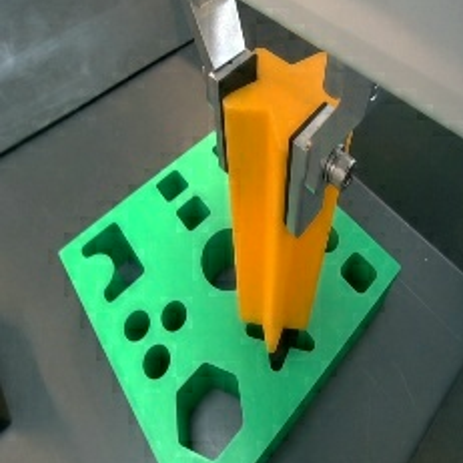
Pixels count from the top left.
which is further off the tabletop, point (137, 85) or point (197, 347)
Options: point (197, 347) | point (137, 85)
point (197, 347)

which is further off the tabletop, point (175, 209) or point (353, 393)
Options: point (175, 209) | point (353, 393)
point (175, 209)

